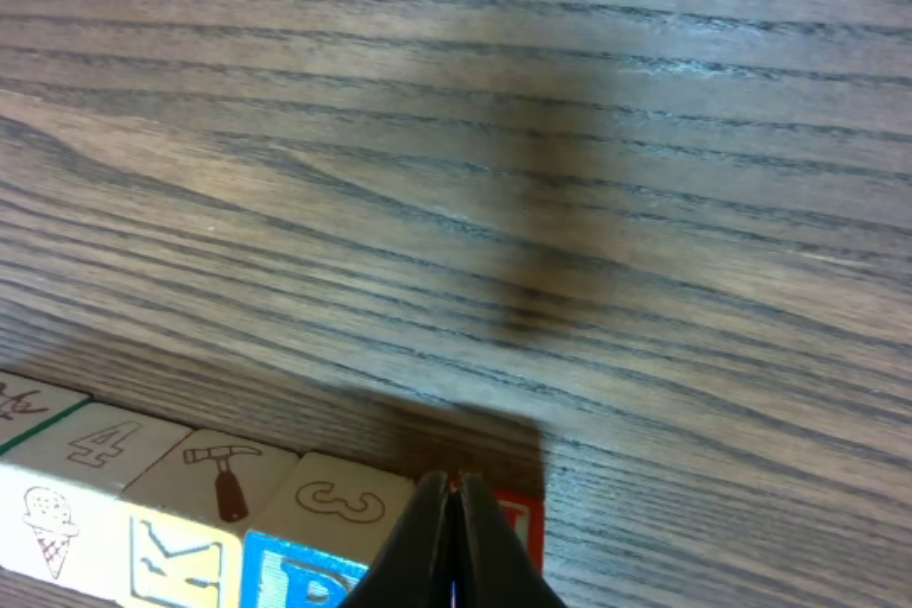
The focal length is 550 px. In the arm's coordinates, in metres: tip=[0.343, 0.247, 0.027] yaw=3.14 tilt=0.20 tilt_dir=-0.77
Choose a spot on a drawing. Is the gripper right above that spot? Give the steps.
Drawing: at (48, 515)
Going straight down, the gripper lands at: (472, 410)
Error right in the picture: about -0.089 m
Error up in the picture: about -0.018 m
Picture right, in the arm's axes = (cos(yaw), sin(yaw)) = (cos(3.14), sin(3.14)) = (-1.000, 0.002)
Picture up, in the arm's axes = (-sin(yaw), cos(yaw)) = (-0.002, -1.000)
Move = error right * picture right + error up * picture up = -0.089 * (-1.000, 0.002) + (-0.018) * (-0.002, -1.000) = (0.089, 0.018) m
New position = tip + move = (0.343, 0.247) + (0.089, 0.018) = (0.432, 0.265) m
Length of the move = sqrt(0.089^2 + 0.018^2) = 0.091 m
Lined up (within 0.02 m)? 0.091 >= 0.02, so no
